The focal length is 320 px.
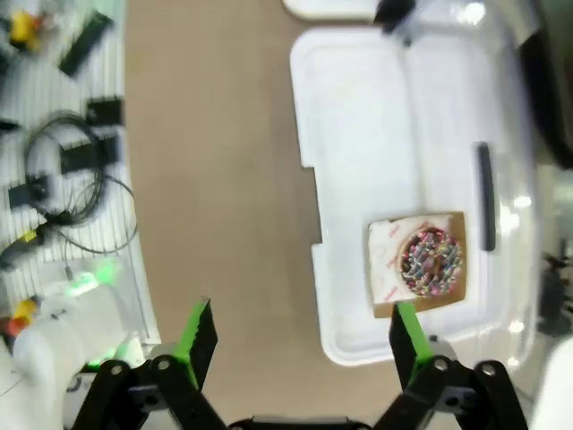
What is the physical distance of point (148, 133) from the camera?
16.35 inches

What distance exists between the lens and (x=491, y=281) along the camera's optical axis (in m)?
0.43

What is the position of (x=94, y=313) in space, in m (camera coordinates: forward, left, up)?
(0.492, 0.343, -0.162)

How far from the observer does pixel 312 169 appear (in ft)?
1.39

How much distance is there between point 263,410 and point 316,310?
0.19 meters

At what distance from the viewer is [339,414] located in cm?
45.8

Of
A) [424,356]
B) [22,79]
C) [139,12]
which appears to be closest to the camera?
[424,356]

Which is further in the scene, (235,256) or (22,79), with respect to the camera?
(22,79)

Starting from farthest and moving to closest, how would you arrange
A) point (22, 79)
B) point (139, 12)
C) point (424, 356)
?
point (22, 79)
point (139, 12)
point (424, 356)

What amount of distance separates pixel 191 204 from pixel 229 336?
194mm

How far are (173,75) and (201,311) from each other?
388 millimetres

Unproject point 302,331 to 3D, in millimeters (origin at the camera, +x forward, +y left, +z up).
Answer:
(445, -21, -155)

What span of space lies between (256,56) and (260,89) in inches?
1.92

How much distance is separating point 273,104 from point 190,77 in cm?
12.5

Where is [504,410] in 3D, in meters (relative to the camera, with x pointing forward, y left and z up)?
(0.068, -0.064, -0.055)

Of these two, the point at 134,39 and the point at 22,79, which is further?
the point at 22,79

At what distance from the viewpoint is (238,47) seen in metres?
0.40

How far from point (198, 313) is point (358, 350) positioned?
1.171 feet

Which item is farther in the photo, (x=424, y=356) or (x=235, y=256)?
(x=235, y=256)

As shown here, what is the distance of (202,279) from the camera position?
43.6 cm

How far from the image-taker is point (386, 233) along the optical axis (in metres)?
0.41

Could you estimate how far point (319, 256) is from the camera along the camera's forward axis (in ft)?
1.35

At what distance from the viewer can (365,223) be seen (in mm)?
424
